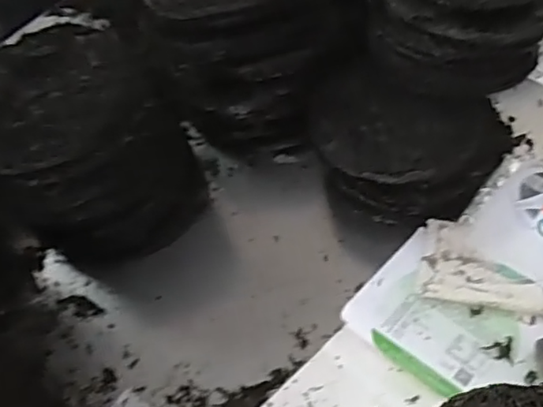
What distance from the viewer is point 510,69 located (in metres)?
0.662

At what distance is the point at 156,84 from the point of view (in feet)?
2.744

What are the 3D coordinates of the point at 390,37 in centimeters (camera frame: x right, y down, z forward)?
(13.2, -18.1, 67.1)

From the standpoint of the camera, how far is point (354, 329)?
2.159ft

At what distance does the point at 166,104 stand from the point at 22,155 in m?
0.223

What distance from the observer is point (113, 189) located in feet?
2.252

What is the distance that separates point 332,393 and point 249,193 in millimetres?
287

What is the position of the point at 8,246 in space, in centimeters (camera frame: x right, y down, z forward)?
(-30.4, 5.5, 80.4)

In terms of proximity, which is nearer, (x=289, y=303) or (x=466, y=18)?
(x=466, y=18)

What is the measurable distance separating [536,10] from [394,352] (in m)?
0.402

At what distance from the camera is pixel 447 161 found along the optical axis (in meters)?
0.640

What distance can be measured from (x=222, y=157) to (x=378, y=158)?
0.257 metres

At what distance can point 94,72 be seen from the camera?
2.280 ft

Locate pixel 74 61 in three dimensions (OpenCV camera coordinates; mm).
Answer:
(-200, -147, 717)

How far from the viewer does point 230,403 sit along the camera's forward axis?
66.4cm

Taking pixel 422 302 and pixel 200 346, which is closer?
pixel 422 302

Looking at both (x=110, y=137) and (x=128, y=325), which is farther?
(x=128, y=325)

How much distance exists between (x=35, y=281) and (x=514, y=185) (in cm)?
58.6

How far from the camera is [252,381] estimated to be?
67.4 centimetres

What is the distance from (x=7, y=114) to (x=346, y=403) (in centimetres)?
47.2

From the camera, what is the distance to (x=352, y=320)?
0.661 meters
